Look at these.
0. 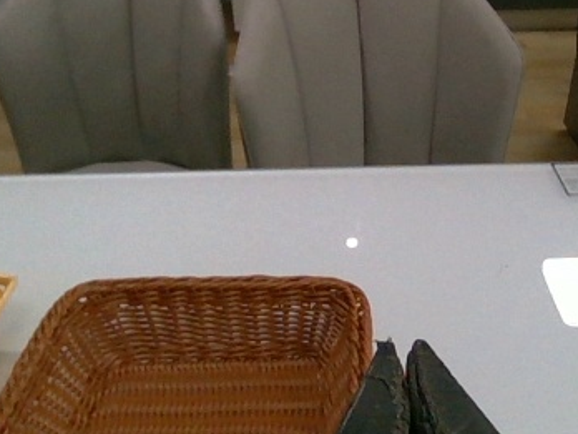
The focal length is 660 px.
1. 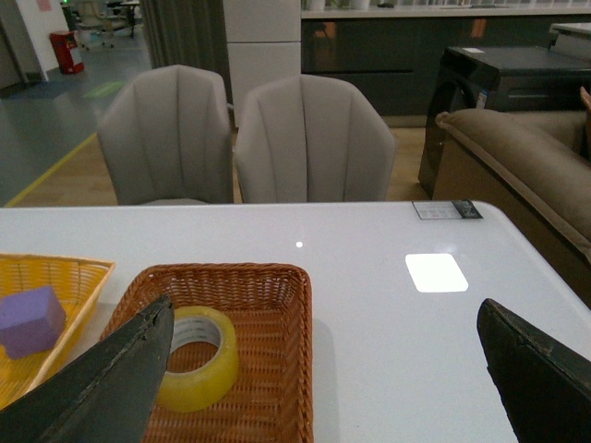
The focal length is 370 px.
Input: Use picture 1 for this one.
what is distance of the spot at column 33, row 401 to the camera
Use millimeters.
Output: 62 mm
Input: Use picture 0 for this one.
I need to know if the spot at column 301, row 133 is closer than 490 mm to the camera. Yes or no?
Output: No
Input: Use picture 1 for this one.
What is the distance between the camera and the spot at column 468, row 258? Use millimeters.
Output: 678 mm
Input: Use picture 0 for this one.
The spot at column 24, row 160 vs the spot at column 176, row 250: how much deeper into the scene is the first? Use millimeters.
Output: 596 mm
